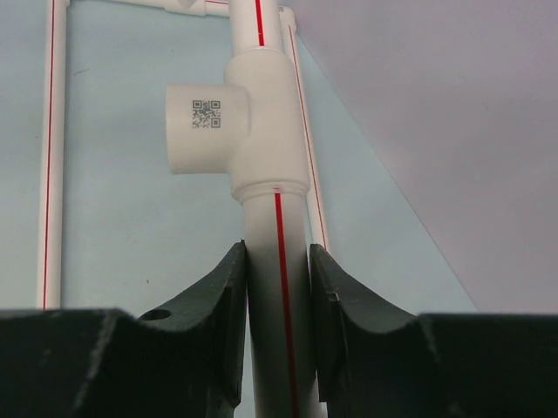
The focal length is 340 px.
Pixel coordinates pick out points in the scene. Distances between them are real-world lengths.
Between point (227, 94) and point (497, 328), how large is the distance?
0.471 ft

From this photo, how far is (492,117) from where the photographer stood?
45.6cm

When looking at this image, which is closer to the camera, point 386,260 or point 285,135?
point 285,135

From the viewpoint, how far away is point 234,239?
53.4cm

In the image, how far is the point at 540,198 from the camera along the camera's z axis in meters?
0.455

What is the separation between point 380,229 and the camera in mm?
623

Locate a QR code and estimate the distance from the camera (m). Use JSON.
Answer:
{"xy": [207, 114], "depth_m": 0.145}

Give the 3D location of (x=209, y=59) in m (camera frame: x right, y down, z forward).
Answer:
(-0.133, -0.274, 0.614)

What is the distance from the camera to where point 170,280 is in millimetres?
487

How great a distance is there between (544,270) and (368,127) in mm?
367

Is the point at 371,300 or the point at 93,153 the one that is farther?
the point at 93,153

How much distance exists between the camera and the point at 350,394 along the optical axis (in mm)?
66

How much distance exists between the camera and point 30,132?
1.581 feet

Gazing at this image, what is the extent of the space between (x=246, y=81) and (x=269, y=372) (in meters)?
0.129

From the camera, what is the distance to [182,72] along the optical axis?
589 millimetres

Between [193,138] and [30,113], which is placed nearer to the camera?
[193,138]

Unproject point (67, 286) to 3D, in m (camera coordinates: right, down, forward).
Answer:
(-0.283, 0.100, 0.443)

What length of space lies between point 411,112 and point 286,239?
49.7 centimetres
